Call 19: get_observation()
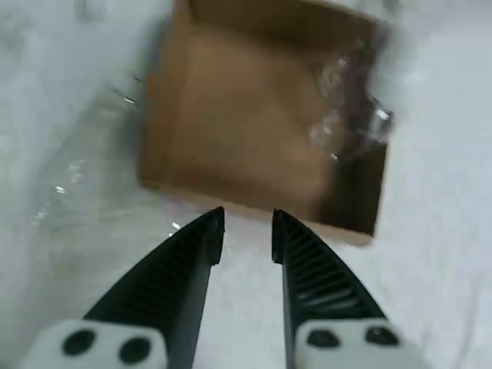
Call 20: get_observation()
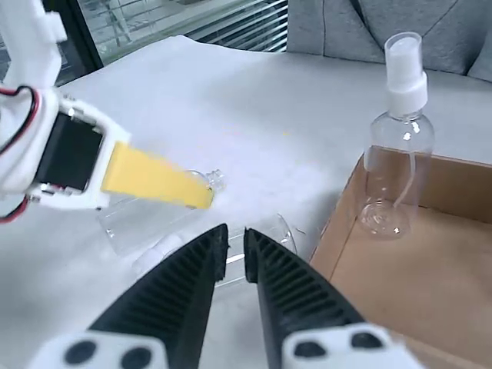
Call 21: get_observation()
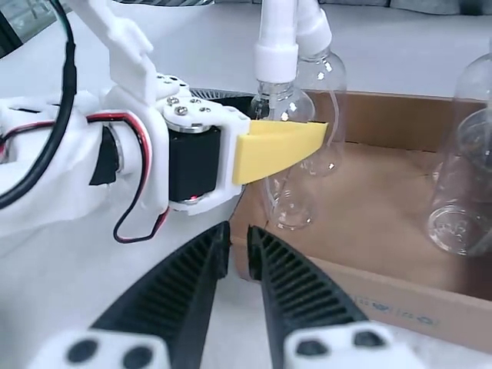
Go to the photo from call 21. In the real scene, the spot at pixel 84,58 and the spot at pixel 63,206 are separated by 456 mm, point to point.
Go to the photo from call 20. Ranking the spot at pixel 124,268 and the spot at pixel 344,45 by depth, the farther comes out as the spot at pixel 344,45.
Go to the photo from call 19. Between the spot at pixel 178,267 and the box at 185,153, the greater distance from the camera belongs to the box at 185,153.
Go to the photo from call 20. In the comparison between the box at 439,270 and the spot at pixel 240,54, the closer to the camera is the box at 439,270.
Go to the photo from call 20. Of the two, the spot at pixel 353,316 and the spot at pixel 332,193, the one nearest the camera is the spot at pixel 353,316.
